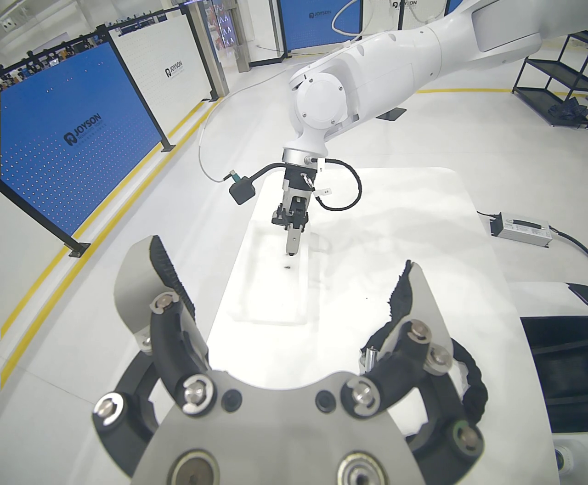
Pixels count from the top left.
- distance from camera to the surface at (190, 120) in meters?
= 3.04
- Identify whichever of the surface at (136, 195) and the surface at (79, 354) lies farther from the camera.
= surface at (136, 195)
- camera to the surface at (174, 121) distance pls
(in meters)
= 2.68
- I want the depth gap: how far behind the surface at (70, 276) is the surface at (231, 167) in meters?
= 0.53
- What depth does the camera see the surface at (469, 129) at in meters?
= 1.89
